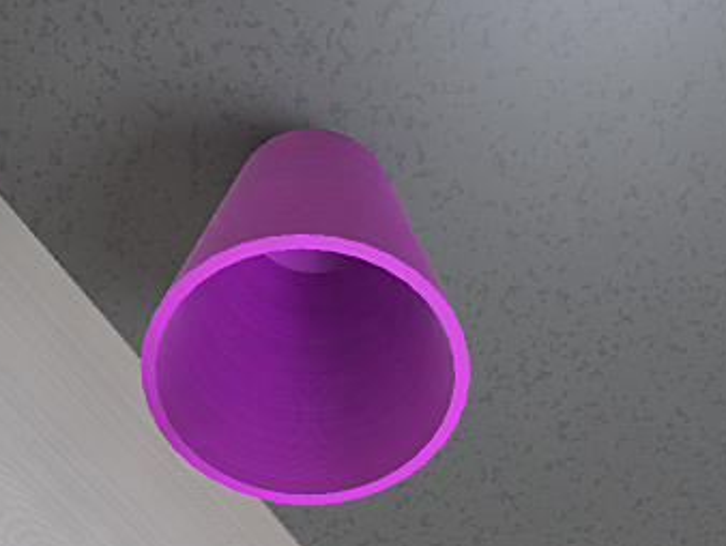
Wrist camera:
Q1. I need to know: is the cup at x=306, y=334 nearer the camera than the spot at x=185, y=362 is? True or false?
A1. False.

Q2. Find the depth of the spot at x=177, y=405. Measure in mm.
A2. 185 millimeters.

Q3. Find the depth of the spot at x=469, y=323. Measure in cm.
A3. 28.2 centimeters.

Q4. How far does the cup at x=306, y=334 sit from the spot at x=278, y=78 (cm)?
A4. 7.3 centimeters.

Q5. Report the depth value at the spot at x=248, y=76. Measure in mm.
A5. 241 millimeters.

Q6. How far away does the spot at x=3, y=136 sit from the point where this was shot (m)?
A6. 0.247 meters.

